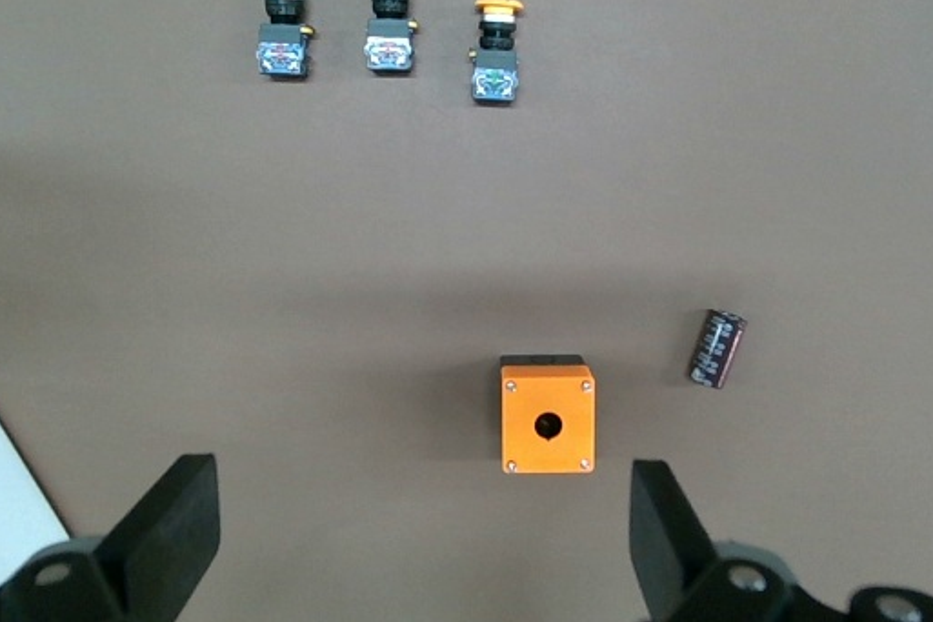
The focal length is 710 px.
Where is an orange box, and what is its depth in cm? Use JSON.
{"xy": [548, 390], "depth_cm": 54.8}
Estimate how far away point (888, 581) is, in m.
0.633
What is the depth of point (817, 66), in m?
0.584
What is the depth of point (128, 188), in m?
0.594
